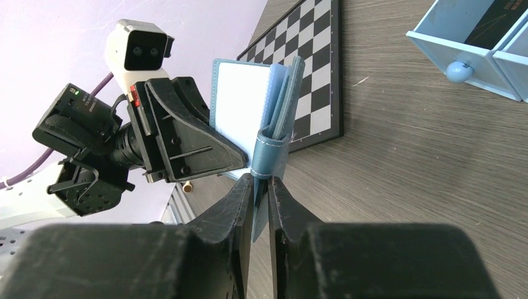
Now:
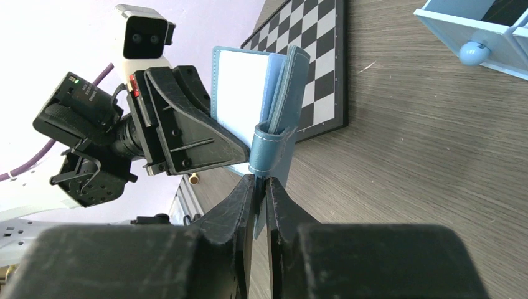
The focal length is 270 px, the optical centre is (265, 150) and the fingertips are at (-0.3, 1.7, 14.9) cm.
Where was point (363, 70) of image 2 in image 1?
[357, 84]
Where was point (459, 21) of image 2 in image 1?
[445, 43]
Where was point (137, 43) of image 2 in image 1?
[138, 55]
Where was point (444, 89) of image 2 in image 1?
[433, 103]
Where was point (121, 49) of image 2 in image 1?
[122, 61]
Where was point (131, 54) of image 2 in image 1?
[131, 66]
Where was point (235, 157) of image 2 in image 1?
[233, 163]
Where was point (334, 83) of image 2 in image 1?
[330, 96]
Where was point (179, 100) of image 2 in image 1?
[178, 110]
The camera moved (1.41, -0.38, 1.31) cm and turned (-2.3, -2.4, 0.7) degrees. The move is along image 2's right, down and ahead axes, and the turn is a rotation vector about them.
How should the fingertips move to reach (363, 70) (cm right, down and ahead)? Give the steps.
Same point in image 1: (357, 84)
Lens distortion: small
Corrected for the turn = (357, 84) rotated by (2.3, 2.4, -0.7) degrees = (370, 70)
Disparity in x = 370 - 363 = 7 px, too small to triangulate
Estimated depth ~ 34.0 cm
Right of the camera ~ 12.5 cm
Down from the camera ~ -10.1 cm
Offset = (right, down, depth) - fingertips = (12.5, -10.1, 34.0) - (-0.3, 1.7, 14.9) = (12.8, -11.8, 19.1) cm
Between the fingers? no
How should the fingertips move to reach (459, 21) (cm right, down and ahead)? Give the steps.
Same point in image 1: (445, 43)
Lens distortion: small
Corrected for the turn = (445, 43) rotated by (2.3, 2.4, -0.7) degrees = (464, 24)
Disparity in x = 464 - 459 = 5 px, too small to triangulate
Estimated depth ~ 17.9 cm
Right of the camera ~ 13.0 cm
Down from the camera ~ -8.7 cm
Offset = (right, down, depth) - fingertips = (13.0, -8.7, 17.9) - (-0.3, 1.7, 14.9) = (13.3, -10.4, 3.0) cm
Between the fingers? no
